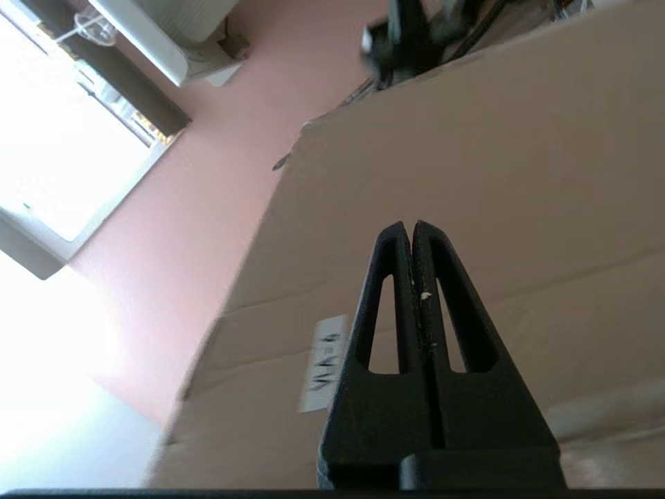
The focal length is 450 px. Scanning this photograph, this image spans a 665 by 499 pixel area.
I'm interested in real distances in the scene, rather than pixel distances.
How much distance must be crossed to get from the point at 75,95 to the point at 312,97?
0.854 meters

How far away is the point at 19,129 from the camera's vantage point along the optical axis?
176.6cm

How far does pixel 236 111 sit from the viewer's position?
161.5cm

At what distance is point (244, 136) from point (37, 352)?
64.36 inches

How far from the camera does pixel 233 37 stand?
147.8cm

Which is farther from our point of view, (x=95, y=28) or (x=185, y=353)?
(x=185, y=353)

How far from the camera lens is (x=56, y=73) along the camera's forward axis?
1.630 meters

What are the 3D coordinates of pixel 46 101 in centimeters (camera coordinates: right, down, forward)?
(-102.2, -53.2, 169.2)

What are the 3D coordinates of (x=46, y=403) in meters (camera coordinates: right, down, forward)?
(-1.433, 0.777, 2.366)

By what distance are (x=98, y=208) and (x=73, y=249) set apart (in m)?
0.255

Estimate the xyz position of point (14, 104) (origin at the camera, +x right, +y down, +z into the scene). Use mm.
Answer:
(-1146, -524, 1717)

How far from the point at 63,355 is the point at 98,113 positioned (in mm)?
1322

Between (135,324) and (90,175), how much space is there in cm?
72.8

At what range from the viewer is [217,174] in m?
1.747

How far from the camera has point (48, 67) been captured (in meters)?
1.622

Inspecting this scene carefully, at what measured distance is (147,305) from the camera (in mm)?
2112

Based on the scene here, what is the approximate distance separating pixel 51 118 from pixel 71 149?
0.120 meters

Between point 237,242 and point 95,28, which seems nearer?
point 95,28

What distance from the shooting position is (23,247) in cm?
201.4

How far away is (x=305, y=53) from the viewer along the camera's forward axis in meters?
1.484

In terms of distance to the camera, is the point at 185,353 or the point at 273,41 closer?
the point at 273,41
